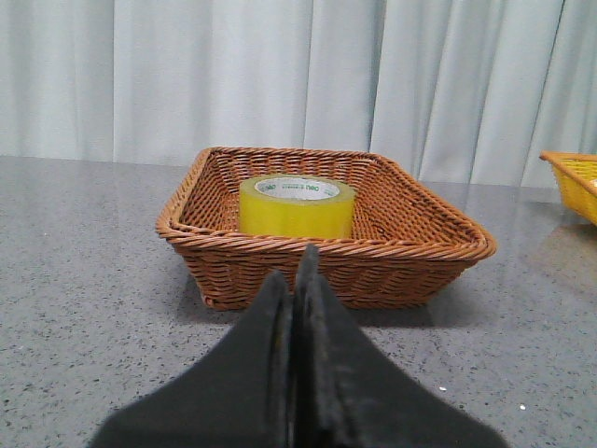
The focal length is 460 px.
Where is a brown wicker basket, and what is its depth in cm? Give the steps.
Position in the image: (425, 244)
Edge pixels: (157, 228), (482, 228)
Size in pixels = 482 - 157 = 325 px
Physical size ≈ 23.9 cm
Depth = focal length * physical size / size in pixels = 460 * 23.9 / 325 = 33.8 cm
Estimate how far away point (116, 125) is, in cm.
75.9
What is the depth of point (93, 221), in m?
0.496
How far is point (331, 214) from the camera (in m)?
0.397
